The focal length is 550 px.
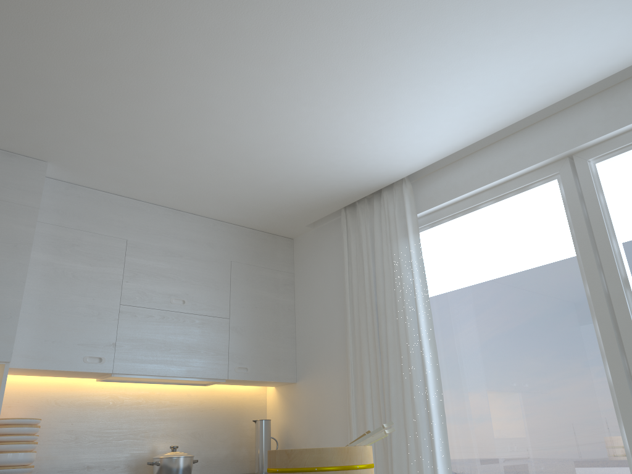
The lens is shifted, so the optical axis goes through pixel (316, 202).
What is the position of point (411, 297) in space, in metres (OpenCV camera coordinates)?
(0.60, 0.59, 3.39)

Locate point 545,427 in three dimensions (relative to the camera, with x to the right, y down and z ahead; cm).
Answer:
(114, 112, 271)

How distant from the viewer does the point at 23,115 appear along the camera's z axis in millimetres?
2797

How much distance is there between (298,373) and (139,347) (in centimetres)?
125

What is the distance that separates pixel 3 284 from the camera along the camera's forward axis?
2.86 metres

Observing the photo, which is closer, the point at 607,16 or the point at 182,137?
the point at 607,16

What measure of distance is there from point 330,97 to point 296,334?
2.15 meters

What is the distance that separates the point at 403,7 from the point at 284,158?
1.34 meters

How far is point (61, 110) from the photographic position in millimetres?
2772

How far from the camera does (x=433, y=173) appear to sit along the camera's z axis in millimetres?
3559

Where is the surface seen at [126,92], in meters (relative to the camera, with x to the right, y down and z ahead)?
(-0.92, -0.54, 2.66)

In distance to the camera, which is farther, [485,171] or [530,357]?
[485,171]

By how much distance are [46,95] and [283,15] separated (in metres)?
1.27

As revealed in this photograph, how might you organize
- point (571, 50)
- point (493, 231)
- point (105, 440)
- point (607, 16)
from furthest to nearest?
point (105, 440) → point (493, 231) → point (571, 50) → point (607, 16)

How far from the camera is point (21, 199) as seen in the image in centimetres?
307

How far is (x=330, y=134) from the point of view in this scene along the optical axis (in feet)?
10.1

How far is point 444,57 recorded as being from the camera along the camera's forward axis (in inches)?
99.1

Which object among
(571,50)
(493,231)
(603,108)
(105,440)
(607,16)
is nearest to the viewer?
(607,16)

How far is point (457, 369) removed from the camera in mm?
3179

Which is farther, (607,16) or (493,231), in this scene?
(493,231)

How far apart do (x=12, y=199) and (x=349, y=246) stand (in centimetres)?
215

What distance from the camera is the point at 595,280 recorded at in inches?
105

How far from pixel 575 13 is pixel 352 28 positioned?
93cm
